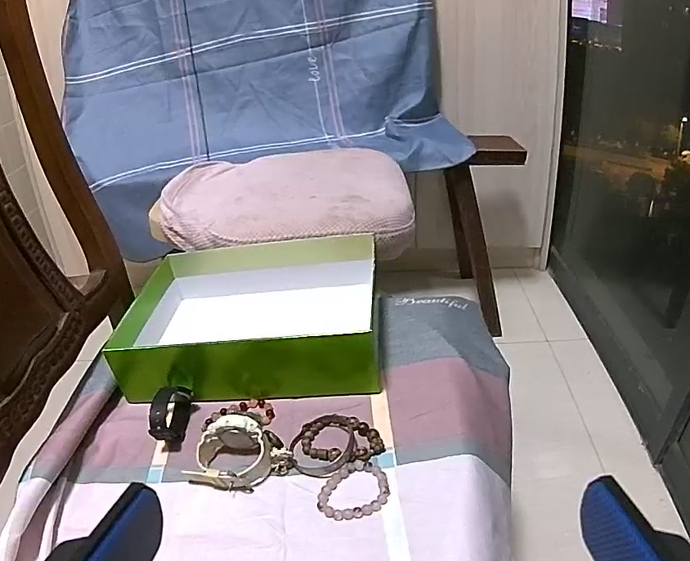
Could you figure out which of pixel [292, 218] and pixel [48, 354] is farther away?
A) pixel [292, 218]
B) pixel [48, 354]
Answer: A
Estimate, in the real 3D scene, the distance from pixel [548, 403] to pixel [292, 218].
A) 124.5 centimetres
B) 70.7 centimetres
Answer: B
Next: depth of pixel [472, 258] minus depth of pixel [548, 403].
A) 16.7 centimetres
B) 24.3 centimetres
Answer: A
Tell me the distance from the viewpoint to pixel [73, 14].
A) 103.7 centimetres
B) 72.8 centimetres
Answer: A
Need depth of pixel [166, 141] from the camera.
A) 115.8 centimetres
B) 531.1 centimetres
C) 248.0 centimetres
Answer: A
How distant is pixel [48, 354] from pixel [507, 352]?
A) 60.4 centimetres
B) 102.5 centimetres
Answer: B
